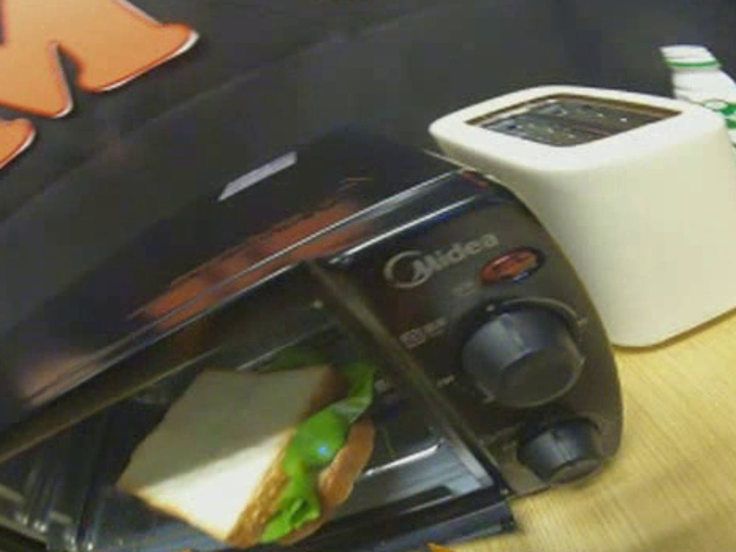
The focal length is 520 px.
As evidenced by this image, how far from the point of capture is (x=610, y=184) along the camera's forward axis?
8.86 inches

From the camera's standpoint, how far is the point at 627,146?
21.8 cm

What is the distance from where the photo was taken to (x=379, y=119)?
601 mm

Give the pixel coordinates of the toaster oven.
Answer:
(298,326)

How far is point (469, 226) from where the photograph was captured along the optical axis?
149mm

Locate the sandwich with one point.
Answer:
(250, 451)

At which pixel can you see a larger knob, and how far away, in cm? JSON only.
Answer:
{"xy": [524, 355], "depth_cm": 15.4}

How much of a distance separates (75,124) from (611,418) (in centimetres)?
63.4

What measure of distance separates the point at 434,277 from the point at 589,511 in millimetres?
164

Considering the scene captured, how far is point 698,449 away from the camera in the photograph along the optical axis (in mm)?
210

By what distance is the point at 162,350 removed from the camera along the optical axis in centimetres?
16.3

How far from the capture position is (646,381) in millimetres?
262

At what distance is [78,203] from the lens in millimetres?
599

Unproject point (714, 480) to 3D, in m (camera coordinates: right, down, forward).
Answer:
(0.174, 0.099, 0.192)

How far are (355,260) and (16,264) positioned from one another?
2.292ft

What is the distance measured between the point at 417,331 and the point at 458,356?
0.063ft

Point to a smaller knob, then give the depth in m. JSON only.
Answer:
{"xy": [559, 451], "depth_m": 0.183}

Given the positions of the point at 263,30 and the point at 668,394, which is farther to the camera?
the point at 263,30

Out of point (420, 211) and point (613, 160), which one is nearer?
point (420, 211)

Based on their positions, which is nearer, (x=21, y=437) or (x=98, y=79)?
(x=21, y=437)

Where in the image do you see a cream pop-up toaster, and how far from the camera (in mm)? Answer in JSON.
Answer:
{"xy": [630, 209], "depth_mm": 232}

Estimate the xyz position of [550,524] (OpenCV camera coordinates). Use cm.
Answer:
(9.3, 13.2, 21.3)
